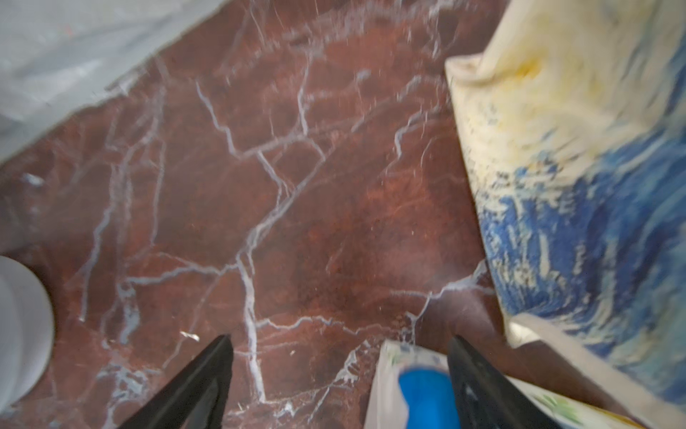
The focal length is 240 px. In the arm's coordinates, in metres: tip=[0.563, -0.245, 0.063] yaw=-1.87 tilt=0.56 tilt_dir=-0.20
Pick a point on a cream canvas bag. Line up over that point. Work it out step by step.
Cream canvas bag: at (575, 185)
Going straight down, the gripper lands at: (346, 312)
Error right in the picture ≈ 0.095 m
Error up in the picture ≈ 0.061 m
Picture right, in the arm's axes = (cos(yaw), sin(yaw)) = (cos(-1.87), sin(-1.87)) = (-0.295, -0.956)
Picture up, in the arm's axes = (-sin(yaw), cos(yaw)) = (0.956, -0.295)
Move = error right · picture right + error up · picture up = 0.095 · (-0.295, -0.956) + 0.061 · (0.956, -0.295) = (0.030, -0.109) m
New position = tip + move = (0.563, -0.245) + (0.030, -0.109) = (0.593, -0.354) m
Distance to move = √(0.030² + (-0.109)²) = 0.113 m
Already lined up (within 0.02 m)? 0.113 ≥ 0.02, so no
